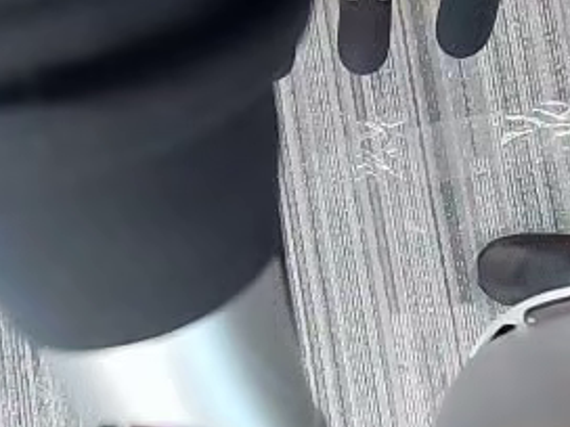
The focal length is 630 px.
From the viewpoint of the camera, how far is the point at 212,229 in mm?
61

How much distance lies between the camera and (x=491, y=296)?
56.5 centimetres

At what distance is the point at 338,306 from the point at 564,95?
27.9cm

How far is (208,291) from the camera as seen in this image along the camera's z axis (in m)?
0.06

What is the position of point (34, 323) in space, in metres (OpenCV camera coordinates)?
(-0.025, 0.011, 0.065)

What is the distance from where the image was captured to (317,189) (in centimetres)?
62.2

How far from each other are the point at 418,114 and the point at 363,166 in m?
0.07

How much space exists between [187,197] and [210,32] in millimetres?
15

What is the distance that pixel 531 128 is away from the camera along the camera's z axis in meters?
0.56

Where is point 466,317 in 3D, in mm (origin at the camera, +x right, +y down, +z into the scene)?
(163, 93, 579)

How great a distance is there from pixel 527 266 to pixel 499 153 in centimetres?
10.8

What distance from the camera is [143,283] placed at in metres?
0.06

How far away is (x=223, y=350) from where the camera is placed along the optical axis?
67 mm

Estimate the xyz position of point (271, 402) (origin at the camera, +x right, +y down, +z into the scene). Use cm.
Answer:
(-0.2, 2.2, 7.3)

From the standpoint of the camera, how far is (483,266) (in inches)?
22.31

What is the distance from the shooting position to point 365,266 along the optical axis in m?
0.61

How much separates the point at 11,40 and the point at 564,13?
23.40 inches
